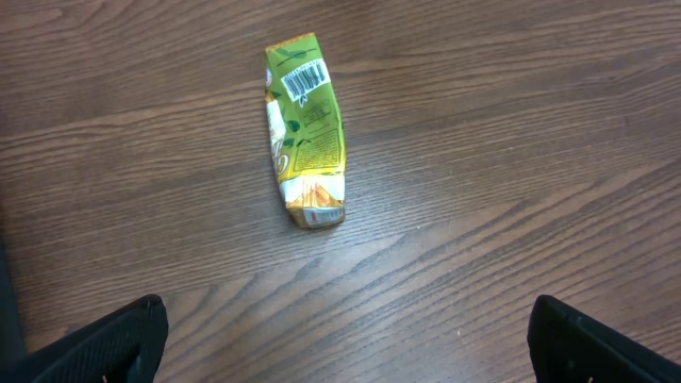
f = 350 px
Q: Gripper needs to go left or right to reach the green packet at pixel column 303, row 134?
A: For the green packet at pixel column 303, row 134, it's left.
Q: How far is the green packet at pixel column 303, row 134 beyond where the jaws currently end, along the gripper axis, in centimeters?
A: Approximately 15.9 cm.
